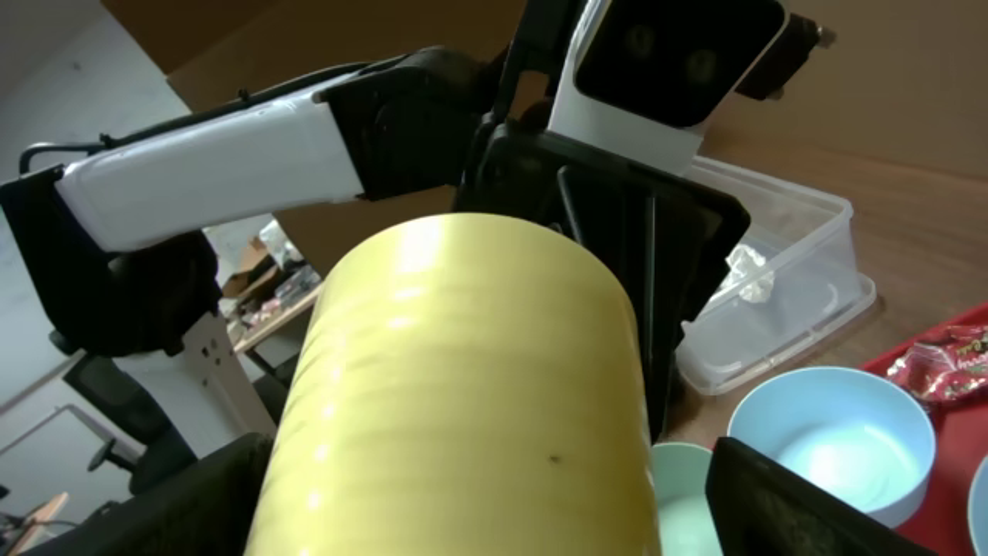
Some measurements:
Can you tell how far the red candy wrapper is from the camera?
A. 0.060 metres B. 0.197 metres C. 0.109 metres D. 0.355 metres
D

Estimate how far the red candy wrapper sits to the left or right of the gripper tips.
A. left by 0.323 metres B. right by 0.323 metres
B

